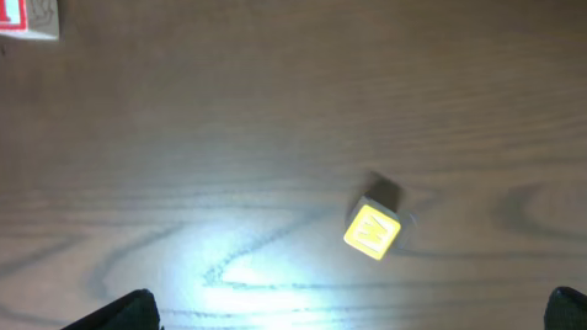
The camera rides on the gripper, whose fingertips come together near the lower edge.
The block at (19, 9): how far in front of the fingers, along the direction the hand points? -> about 20.1 centimeters
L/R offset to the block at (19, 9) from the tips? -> 21.2 centimeters to the left
